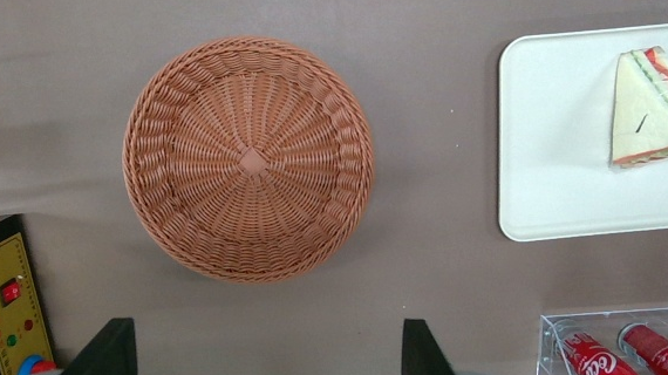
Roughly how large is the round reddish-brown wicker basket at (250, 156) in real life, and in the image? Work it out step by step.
Actual size: about 29.0 cm
Edges: (123, 159), (373, 159)
Size in pixels = 373 - 123 = 250 px
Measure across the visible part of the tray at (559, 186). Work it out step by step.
Actual size: about 26.5 cm
Edges: (588, 32), (588, 234)
Size in pixels = 234 - 32 = 202 px
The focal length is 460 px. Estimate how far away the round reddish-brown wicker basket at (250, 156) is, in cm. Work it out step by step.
Depth = focal length * actual size / size in pixels = 460 * 29.0 / 250 = 53.4 cm
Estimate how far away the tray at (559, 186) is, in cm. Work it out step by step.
Depth = focal length * actual size / size in pixels = 460 * 26.5 / 202 = 60.3 cm
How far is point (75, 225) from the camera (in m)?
0.602
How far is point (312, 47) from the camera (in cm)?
55.8
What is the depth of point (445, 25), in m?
0.555
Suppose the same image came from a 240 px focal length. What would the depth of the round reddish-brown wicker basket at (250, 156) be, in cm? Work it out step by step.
Depth = focal length * actual size / size in pixels = 240 * 29.0 / 250 = 27.8 cm
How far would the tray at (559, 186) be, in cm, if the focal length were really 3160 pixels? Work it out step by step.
Depth = focal length * actual size / size in pixels = 3160 * 26.5 / 202 = 414.6 cm
